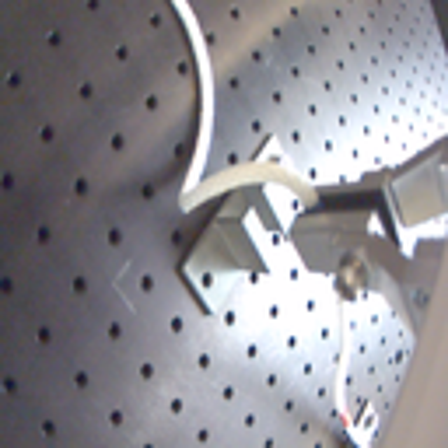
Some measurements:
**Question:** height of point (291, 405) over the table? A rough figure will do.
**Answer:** 0.00 m.

